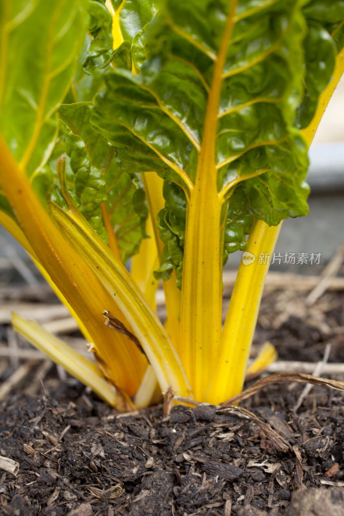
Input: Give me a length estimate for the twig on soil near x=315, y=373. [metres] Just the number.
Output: 0.061
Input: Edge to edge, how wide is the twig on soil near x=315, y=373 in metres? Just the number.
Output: 0.004
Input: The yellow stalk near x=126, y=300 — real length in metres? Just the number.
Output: 0.149
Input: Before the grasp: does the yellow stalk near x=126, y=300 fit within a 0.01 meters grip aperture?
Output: no
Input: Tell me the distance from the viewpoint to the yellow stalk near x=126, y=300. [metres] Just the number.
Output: 0.441
